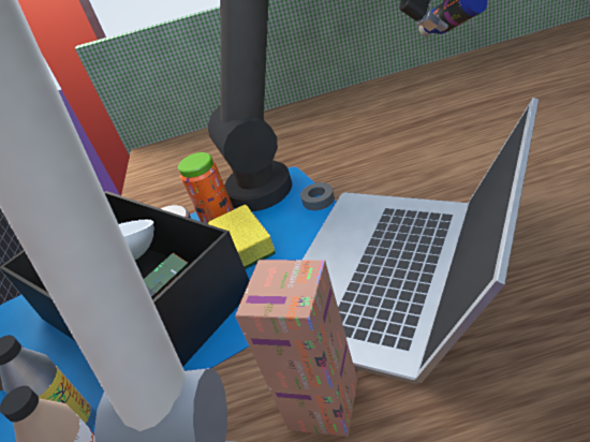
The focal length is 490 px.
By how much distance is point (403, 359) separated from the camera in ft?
1.939

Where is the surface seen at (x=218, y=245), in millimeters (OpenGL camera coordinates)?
(-105, -33, -680)

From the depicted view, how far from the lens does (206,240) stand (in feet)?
2.438

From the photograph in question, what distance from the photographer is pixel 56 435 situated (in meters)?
0.494

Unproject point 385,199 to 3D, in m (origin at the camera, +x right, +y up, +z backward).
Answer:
(0.156, 0.038, -0.840)

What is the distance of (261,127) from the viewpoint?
2.755 ft

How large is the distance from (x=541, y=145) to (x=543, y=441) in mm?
560

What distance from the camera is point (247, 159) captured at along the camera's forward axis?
0.860 m

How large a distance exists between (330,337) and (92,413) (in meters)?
0.355

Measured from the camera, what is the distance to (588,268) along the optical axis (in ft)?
2.115

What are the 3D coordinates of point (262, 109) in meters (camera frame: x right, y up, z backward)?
(-0.057, 0.193, -0.854)

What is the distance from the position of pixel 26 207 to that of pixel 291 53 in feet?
3.240

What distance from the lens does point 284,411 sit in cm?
54.6

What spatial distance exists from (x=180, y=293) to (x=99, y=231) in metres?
0.334

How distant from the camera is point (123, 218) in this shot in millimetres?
883

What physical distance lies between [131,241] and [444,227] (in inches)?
18.26

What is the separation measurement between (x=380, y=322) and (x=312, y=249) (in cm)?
18.7

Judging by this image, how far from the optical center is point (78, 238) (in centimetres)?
31.4
